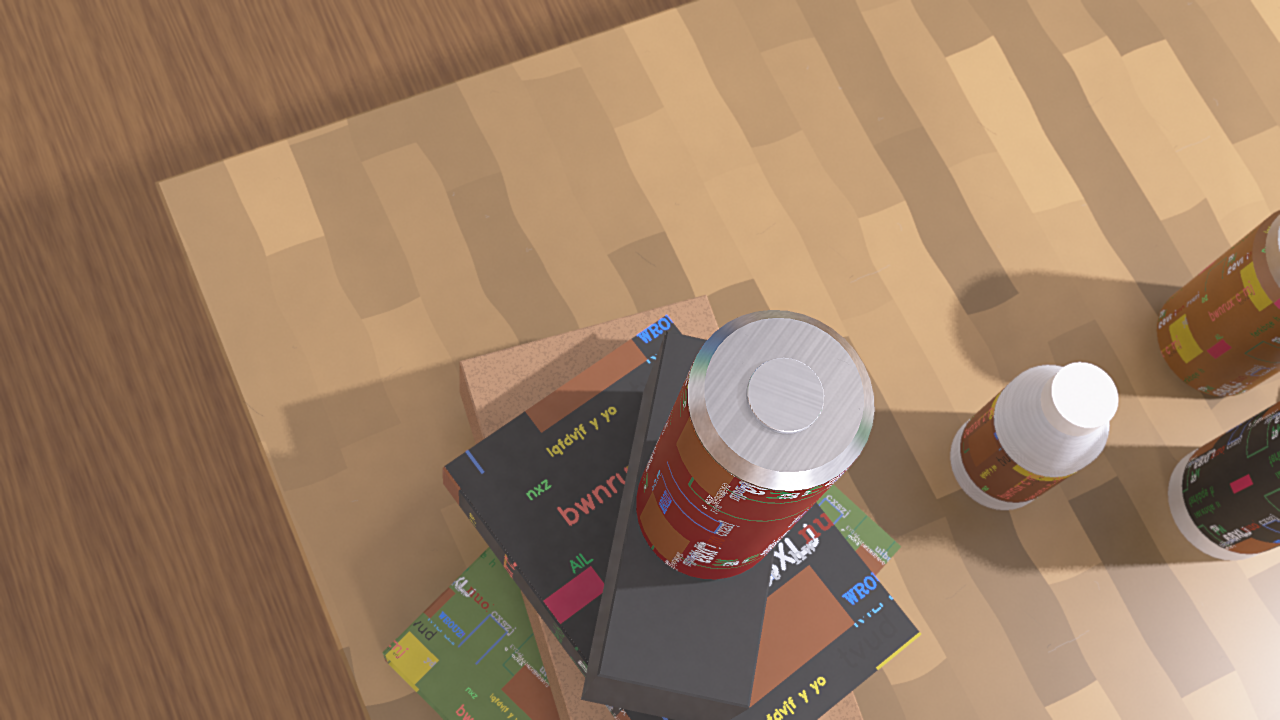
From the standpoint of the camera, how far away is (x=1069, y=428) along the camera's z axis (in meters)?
0.63

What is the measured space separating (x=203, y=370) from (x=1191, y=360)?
1.04 m

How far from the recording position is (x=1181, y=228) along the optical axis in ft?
2.58

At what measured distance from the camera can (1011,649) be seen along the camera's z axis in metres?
0.69

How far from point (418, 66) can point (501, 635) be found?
109.2 cm

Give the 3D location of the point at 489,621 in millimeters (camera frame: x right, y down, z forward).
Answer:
(-67, 117, 642)

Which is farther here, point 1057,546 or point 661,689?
point 1057,546

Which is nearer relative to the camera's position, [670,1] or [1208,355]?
[1208,355]

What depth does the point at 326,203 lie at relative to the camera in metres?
0.73

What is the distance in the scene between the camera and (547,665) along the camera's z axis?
0.62 m

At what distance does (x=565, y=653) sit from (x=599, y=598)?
34 millimetres

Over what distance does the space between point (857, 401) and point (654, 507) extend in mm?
104

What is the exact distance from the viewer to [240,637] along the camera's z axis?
4.540ft

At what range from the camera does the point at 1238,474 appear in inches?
26.18

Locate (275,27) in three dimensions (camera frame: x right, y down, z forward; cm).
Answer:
(-41.0, -37.4, 161.2)

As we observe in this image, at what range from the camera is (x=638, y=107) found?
0.77 meters
